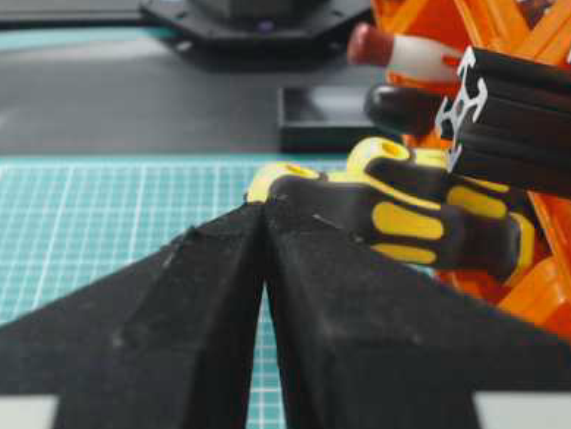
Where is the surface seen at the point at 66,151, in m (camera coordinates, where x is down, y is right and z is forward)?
(-0.039, -0.135, 0.582)

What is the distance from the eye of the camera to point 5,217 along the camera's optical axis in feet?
1.746

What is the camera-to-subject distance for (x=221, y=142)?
23.17 inches

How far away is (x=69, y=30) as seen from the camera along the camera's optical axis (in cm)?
69.3

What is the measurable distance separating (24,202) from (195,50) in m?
0.191

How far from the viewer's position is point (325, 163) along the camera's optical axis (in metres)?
0.569

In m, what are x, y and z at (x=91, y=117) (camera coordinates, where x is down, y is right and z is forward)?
(-0.062, -0.125, 0.610)

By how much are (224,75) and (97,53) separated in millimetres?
97

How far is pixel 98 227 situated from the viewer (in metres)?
0.525

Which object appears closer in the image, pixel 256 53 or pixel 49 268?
pixel 49 268

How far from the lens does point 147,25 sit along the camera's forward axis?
27.49 inches

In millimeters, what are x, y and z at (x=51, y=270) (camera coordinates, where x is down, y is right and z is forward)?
(29, -124, 500)

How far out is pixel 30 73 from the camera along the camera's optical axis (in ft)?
2.126

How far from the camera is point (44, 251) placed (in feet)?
1.676

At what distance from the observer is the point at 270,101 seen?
622 millimetres

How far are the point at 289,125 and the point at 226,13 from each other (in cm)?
11.9

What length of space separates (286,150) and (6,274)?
18.1cm

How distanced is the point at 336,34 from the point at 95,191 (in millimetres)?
214

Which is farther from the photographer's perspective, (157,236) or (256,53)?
(256,53)

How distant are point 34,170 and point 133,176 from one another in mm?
61
